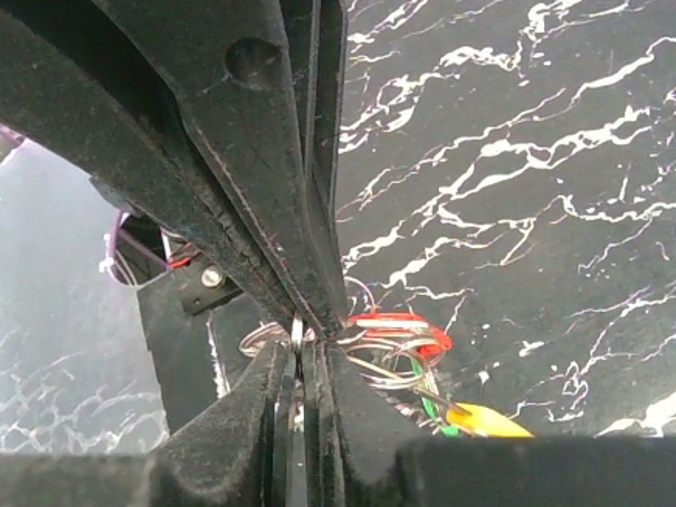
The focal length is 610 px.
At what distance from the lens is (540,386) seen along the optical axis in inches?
14.80

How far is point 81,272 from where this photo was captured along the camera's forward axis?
1.912ft

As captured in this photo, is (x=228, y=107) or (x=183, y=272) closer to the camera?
(x=228, y=107)

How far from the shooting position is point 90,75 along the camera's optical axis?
81 mm

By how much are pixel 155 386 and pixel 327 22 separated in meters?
0.41

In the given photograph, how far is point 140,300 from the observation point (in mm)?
533

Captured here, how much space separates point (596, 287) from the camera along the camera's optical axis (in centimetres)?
39.2

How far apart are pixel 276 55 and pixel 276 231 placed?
0.121 feet

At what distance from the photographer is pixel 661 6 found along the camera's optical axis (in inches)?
18.57

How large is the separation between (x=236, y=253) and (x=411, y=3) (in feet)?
1.71

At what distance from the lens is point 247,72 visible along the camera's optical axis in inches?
3.49

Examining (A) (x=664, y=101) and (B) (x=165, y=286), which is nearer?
(A) (x=664, y=101)

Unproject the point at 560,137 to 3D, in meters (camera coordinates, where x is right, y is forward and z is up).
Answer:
(0.162, 0.452, 0.085)

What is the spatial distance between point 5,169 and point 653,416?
71.4cm

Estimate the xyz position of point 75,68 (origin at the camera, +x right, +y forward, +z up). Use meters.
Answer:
(-0.034, 0.079, 0.024)

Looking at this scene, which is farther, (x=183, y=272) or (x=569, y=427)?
(x=183, y=272)

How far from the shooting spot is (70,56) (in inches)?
3.05
